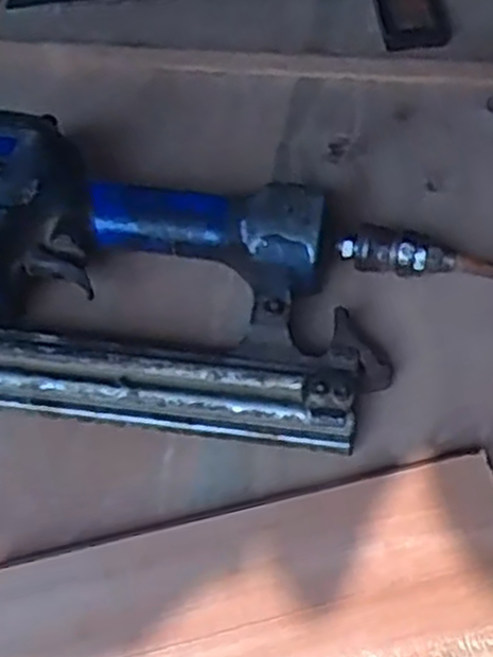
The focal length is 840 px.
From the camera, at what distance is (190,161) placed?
52.4 cm

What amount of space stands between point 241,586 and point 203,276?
18.2 cm

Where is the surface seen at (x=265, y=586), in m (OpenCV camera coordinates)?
(0.007, 0.099, 0.319)

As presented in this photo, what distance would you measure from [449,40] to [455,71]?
4.3 centimetres

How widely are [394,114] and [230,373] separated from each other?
0.782 ft

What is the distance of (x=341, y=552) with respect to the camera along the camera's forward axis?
1.066ft

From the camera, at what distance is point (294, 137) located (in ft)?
1.724

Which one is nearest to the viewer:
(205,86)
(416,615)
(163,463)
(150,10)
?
(416,615)

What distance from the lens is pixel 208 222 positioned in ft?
1.399

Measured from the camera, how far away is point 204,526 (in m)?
0.340

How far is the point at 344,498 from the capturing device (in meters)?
0.340

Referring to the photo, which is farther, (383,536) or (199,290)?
(199,290)

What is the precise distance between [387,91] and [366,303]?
0.179 m

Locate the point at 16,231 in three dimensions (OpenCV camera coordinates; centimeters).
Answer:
(-11.0, -4.6, 42.3)

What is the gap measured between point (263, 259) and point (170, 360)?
0.068 meters

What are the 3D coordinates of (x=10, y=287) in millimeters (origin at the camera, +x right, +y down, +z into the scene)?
(-112, -19, 419)

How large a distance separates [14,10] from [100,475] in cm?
41.5

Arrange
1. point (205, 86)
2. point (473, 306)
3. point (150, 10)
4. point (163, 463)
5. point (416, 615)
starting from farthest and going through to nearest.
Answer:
point (150, 10) > point (205, 86) > point (473, 306) > point (163, 463) > point (416, 615)

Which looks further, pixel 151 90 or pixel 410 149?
pixel 151 90

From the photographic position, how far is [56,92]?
1.875ft

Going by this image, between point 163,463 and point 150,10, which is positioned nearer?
point 163,463

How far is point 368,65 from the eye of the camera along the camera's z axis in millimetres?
554

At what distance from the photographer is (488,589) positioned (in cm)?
30.9
